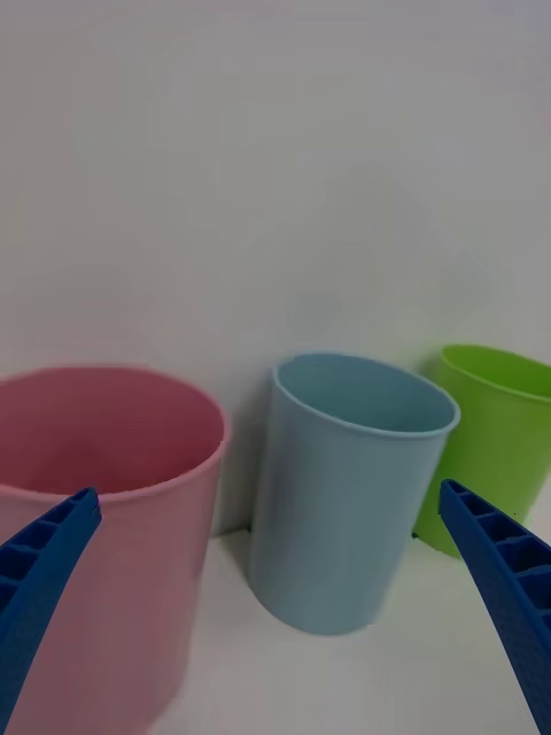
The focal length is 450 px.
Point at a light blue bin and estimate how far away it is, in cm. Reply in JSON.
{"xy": [347, 465], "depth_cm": 34.3}
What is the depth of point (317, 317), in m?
0.459
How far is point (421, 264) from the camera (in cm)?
50.2
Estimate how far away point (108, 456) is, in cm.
37.5
